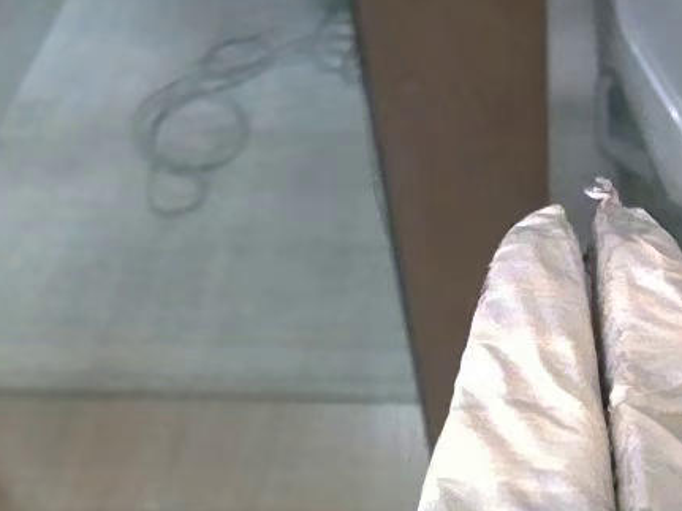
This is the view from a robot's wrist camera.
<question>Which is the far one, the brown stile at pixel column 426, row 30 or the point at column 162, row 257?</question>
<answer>The point at column 162, row 257.</answer>
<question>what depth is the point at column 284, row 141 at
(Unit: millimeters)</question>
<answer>623 mm.</answer>
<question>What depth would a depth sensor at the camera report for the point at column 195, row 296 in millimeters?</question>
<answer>753 mm.</answer>
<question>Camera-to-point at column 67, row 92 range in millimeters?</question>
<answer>615 mm.</answer>
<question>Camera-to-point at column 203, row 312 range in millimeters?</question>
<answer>769 mm.</answer>
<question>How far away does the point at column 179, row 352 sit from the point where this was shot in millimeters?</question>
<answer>809 mm.</answer>
